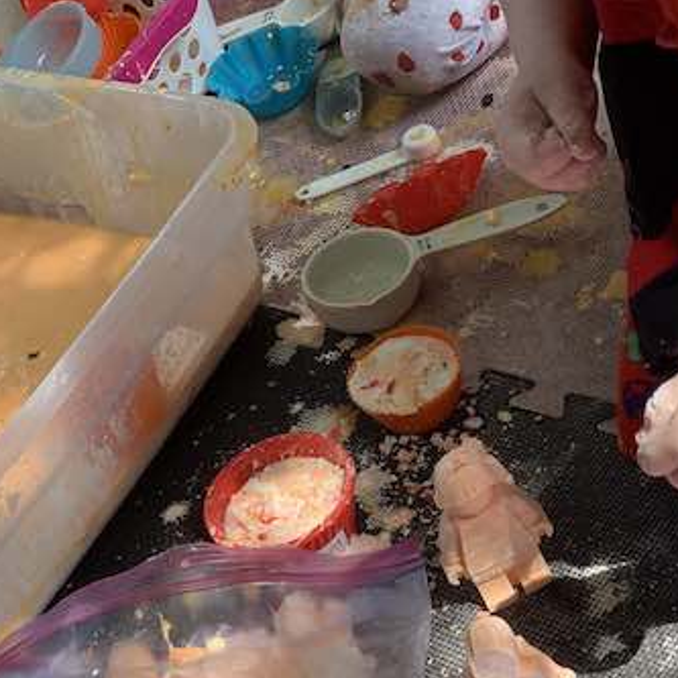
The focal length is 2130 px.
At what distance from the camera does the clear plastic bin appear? 3.7 ft.
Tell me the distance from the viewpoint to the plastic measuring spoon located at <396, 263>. 4.1 ft.
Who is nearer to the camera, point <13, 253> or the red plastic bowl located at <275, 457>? The red plastic bowl located at <275, 457>.
